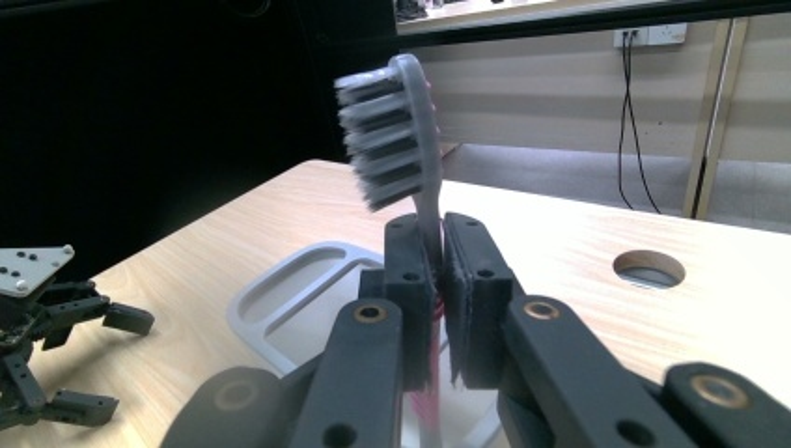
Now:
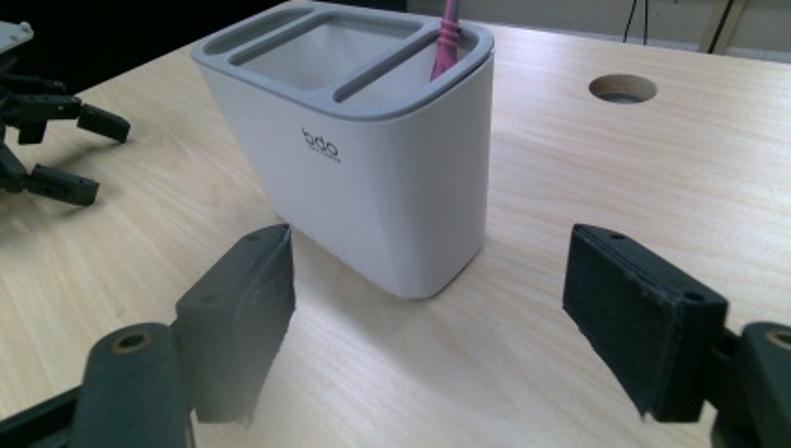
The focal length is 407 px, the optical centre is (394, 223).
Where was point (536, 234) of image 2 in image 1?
out of view
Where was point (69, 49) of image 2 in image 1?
[98, 200]
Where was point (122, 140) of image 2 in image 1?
[144, 334]
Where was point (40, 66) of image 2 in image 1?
[69, 217]
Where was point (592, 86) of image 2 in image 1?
[616, 264]
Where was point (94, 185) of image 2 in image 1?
[113, 404]
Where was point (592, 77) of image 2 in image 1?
[614, 254]
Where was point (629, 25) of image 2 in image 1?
[619, 143]
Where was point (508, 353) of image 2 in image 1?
out of view
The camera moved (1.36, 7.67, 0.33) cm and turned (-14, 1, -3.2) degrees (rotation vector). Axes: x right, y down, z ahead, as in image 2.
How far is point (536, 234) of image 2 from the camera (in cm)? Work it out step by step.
Same point in image 1: out of view, so can't triangulate
Estimated depth ≈ 23.3 cm
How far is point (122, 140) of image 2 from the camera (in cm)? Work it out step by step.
Same point in image 1: (144, 334)
Lens distortion: small
Without the rotation = (144, 334) rotated by (14, -1, 3.2) degrees = (139, 219)
Parallax in y = 219 − 140 = 79 px
Pixels from centre = 219 − 223 = -4 px
Depth = (focal length × move down − pixels from centre × move ahead) ÷ parallax = (407 × 7.67 − (-4) × 0.33) ÷ 79 = (3121.69 − (-1.32)) ÷ 79 = 3123.01 ÷ 79 = 39.5 cm
